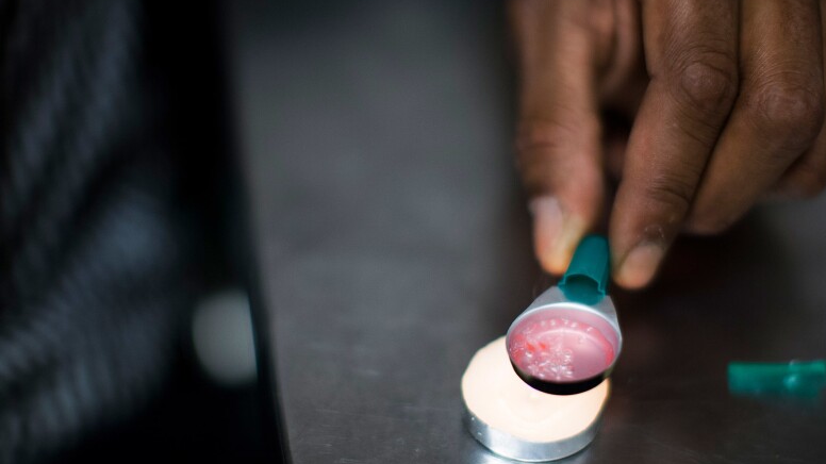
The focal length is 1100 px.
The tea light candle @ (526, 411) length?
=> Roughly 3.5 cm.
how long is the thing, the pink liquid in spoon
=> Roughly 2.7 cm.
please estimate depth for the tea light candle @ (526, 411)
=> Roughly 27.6 cm.
